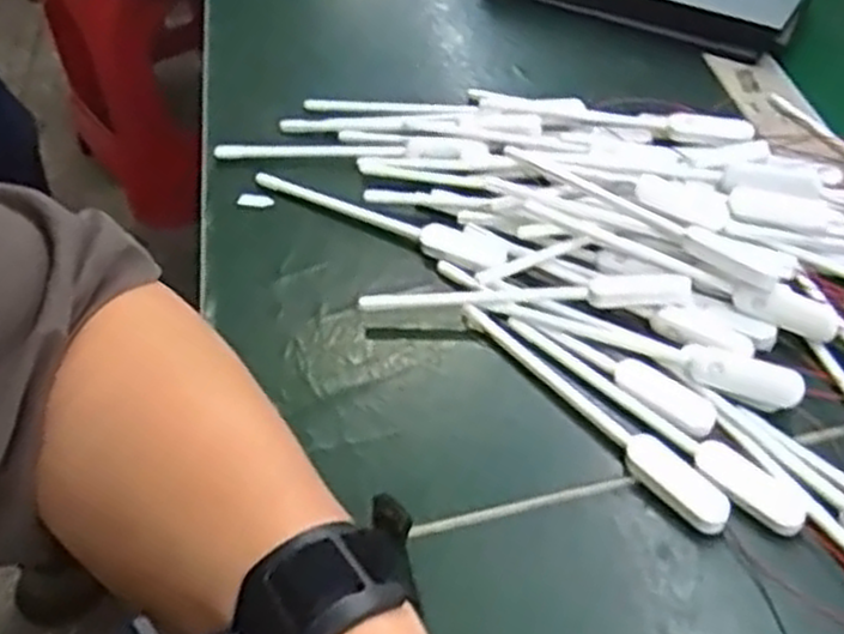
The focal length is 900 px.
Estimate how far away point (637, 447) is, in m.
0.362
